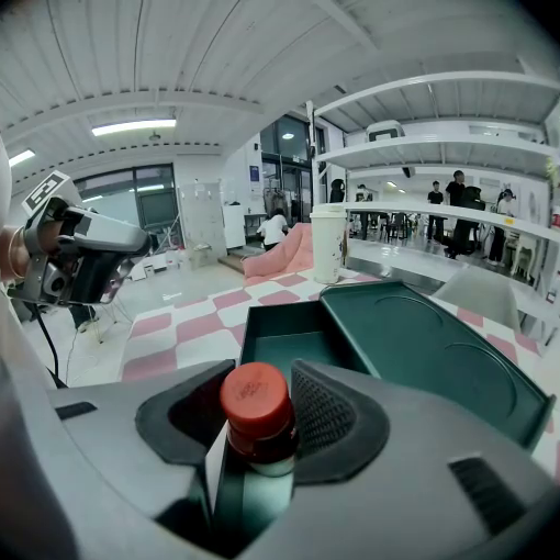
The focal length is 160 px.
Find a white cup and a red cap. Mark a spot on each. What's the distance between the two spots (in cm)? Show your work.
White cup: pixel (328, 244), depth ≈ 37.4 cm
Red cap: pixel (256, 392), depth ≈ 8.1 cm
Gap in the image plane ≈ 21.8 cm
Depth gap = 37.4 - 8.1 = 29.3 cm
Straight-line distance = √(gap in the image plane² + depth gap²) = √(21.8² + 29.3²) = 36.5 cm
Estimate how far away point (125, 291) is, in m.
2.716
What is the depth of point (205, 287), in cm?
263.4
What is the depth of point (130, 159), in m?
2.554
